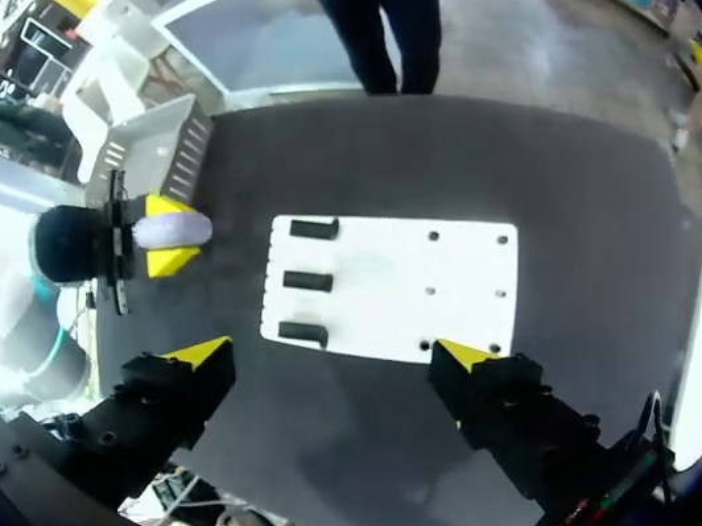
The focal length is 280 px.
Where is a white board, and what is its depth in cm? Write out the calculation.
Location: (408, 290)
Edge pixels: (386, 359), (392, 219)
Apparent size = sqrt((392 - 386)**2 + (359 - 219)**2) = 140 px
Physical size ~ 15.7 cm
Depth = focal length * physical size / apparent size = 280 * 15.7 / 140 = 31.4 cm
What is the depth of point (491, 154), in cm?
29.6
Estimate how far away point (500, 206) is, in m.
0.28
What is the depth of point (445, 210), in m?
0.30
